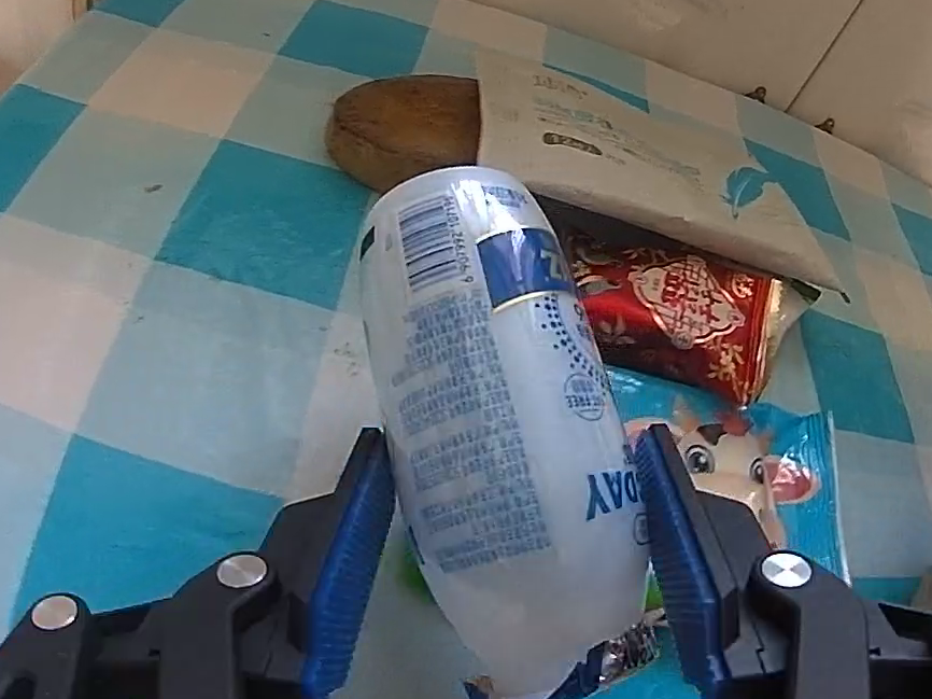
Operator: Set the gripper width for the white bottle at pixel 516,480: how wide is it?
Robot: 3.8 cm.
